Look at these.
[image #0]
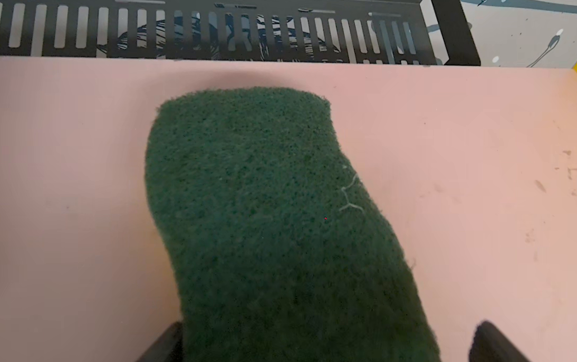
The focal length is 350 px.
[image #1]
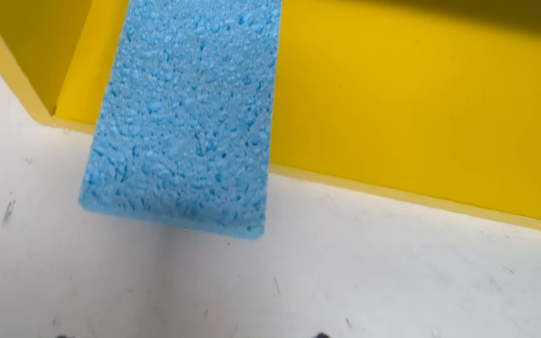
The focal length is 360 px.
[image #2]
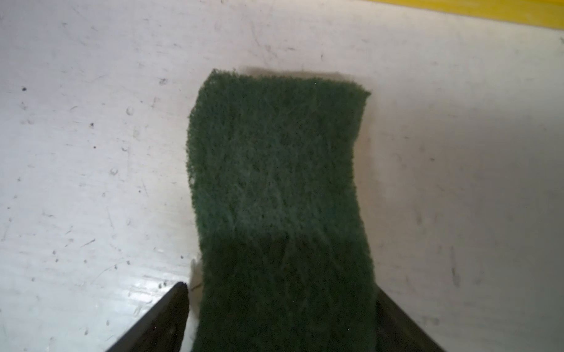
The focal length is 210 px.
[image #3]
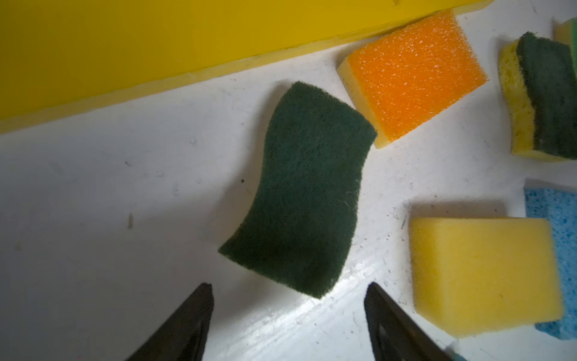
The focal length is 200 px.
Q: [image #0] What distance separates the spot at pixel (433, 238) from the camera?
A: approximately 14.2 cm
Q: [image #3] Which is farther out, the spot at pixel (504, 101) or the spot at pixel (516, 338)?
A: the spot at pixel (504, 101)
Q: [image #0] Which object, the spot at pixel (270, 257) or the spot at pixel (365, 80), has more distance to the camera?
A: the spot at pixel (365, 80)
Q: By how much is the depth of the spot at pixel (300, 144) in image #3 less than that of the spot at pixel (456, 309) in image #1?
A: 6.4 cm
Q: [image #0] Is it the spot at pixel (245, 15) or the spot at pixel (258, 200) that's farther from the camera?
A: the spot at pixel (245, 15)
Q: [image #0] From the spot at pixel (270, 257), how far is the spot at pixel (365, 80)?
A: approximately 12.5 cm
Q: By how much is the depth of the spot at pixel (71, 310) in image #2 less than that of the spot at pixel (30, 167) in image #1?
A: 5.5 cm
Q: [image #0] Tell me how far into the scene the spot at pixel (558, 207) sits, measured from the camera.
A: approximately 15.9 cm
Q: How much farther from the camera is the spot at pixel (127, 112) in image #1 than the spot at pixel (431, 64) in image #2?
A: 3.9 cm
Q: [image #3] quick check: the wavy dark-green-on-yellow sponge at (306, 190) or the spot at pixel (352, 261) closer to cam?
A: the wavy dark-green-on-yellow sponge at (306, 190)
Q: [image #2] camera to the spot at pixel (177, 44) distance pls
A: approximately 10.4 cm
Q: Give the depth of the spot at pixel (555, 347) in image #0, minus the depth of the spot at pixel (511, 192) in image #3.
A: -6.8 cm
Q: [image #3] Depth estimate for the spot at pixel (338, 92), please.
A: approximately 16.1 cm
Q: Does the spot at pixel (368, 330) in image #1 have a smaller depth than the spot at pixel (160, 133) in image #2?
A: no
